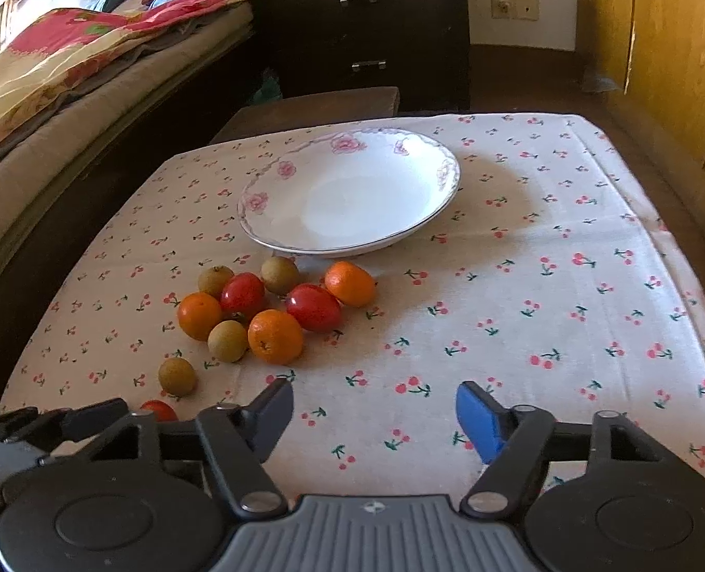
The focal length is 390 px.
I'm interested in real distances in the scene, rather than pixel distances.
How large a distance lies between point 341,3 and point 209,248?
81.5 cm

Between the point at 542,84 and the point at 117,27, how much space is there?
1241 mm

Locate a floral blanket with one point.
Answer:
(59,68)

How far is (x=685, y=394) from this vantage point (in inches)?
6.31

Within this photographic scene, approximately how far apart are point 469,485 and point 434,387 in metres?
0.059

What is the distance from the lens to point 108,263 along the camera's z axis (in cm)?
34.5

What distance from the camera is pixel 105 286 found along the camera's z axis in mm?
321

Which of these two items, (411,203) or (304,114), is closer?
(411,203)

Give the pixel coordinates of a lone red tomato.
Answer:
(160, 410)

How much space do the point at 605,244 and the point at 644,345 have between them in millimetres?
90

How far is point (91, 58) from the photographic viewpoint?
39.3cm

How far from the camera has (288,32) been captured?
0.854 meters

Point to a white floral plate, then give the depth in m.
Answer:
(422, 156), 0.333 m

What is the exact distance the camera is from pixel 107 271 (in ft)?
1.100

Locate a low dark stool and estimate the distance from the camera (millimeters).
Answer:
(318, 104), 537 millimeters

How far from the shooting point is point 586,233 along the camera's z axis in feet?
0.838

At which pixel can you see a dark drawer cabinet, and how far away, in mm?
[370,26], 824 mm

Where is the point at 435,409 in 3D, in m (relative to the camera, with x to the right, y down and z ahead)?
(0.044, 0.066, 0.199)

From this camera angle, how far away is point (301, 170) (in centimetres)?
36.2

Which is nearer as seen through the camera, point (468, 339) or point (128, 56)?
point (468, 339)

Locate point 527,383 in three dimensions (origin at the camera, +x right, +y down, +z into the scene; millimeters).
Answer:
(97, 54, 196)

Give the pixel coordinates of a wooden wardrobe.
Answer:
(681, 42)

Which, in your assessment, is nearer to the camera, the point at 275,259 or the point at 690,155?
the point at 275,259
